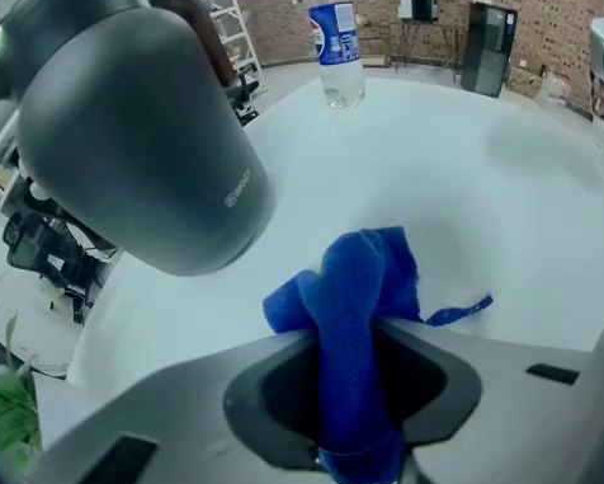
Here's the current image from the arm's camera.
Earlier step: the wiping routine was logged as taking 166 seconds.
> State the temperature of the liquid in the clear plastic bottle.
I can't tell the liquid's temperature from a photo.
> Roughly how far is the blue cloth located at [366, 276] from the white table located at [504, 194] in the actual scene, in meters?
approximately 0.15 meters
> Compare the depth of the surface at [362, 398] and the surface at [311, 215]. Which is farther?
the surface at [311, 215]
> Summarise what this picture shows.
A gripper holds a blue cloth over a white table, with a dark grey jug on the left, a plastic bottle further back and a brick wall in the background.
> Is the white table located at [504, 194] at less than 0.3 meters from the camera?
yes
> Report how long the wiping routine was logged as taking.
166 seconds
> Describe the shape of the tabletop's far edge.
The far edge of the tabletop is curved.
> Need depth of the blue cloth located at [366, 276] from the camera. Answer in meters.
approximately 0.10 meters
